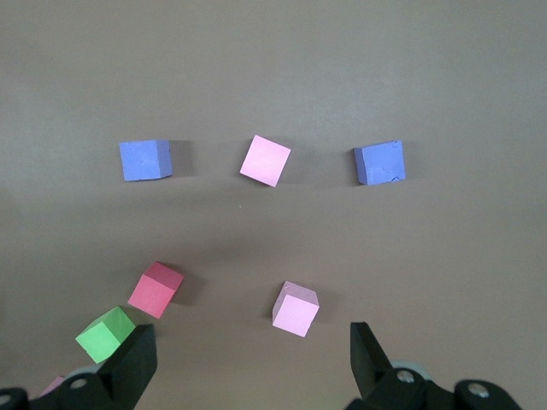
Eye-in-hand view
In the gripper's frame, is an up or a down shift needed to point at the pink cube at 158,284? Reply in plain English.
In the end effector's frame, the vertical direction toward the pink cube at 158,284 is down.
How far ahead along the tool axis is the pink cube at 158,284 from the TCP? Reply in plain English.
For the fingertips to be even with the pink cube at 158,284, the arm must advance 37 cm.
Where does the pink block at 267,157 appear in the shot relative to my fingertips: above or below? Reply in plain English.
In the shot, the pink block at 267,157 is above the fingertips.
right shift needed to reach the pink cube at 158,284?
No
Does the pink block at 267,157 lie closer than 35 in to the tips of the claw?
Yes
